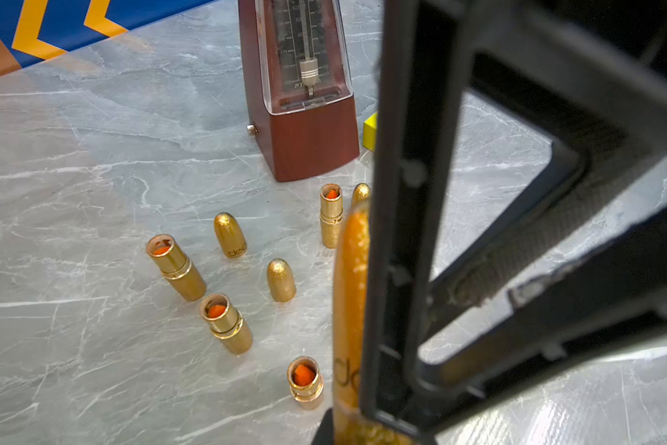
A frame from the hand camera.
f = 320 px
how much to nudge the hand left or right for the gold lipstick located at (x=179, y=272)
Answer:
Left: 0.131 meters.
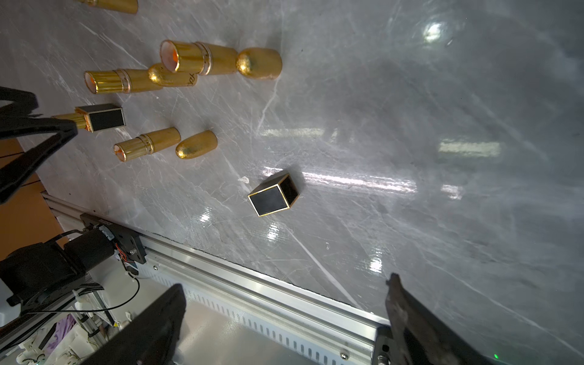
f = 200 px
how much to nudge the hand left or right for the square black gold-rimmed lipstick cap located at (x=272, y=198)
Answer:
Left: 0.013 meters.
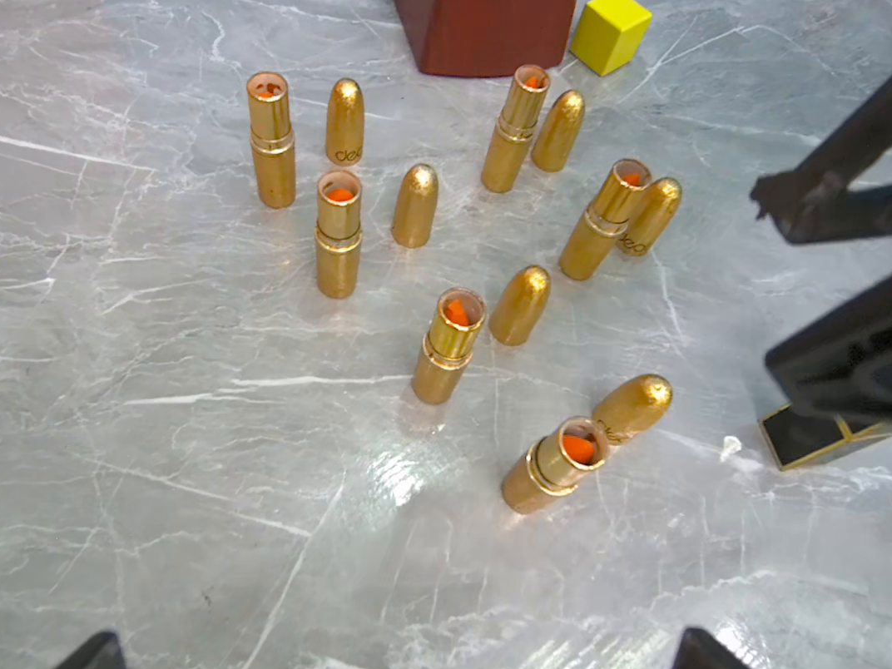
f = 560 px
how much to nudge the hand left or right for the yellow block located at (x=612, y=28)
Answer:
Right: 0.122 meters.
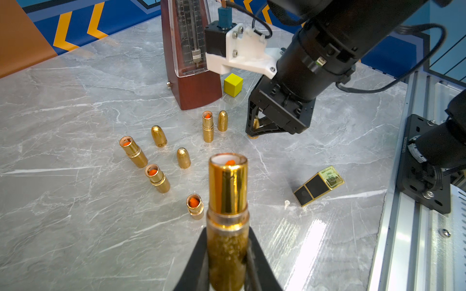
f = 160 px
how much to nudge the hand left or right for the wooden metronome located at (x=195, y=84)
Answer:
Left: 0.059 meters.
